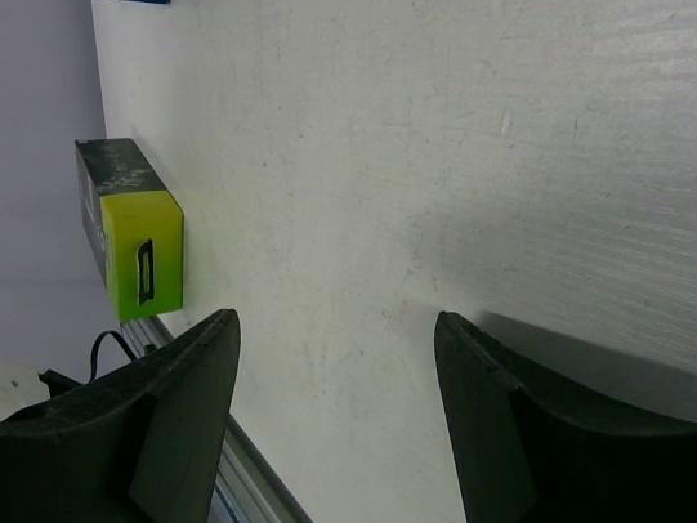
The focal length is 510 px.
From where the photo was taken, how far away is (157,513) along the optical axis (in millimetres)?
86

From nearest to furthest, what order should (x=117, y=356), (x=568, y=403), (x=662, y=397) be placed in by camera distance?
(x=568, y=403) → (x=662, y=397) → (x=117, y=356)

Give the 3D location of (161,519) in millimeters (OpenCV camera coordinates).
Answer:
(-33, 45, 88)

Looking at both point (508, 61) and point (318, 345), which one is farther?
point (318, 345)

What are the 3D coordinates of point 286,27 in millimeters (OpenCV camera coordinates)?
(-28, -104, 221)

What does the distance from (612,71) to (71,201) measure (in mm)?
726

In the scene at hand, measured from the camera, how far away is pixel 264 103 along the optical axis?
25.0 cm

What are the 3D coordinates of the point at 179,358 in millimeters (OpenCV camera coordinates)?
(-34, 20, 101)

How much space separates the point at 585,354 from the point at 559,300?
14 millimetres

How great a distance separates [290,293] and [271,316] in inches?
1.30

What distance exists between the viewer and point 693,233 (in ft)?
0.331

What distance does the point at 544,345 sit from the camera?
0.135 m

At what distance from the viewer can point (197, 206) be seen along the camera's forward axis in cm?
36.9

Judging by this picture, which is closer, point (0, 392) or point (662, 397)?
point (662, 397)

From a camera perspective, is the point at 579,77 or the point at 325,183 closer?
the point at 579,77

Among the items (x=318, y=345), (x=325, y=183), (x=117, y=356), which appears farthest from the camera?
(x=117, y=356)

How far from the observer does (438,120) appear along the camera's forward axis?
154mm

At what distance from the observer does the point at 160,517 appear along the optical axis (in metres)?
0.087

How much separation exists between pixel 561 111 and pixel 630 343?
0.183ft

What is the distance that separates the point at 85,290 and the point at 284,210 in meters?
0.593

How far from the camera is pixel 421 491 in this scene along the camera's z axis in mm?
191

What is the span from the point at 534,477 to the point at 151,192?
409 mm

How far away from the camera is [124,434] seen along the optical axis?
0.241 ft
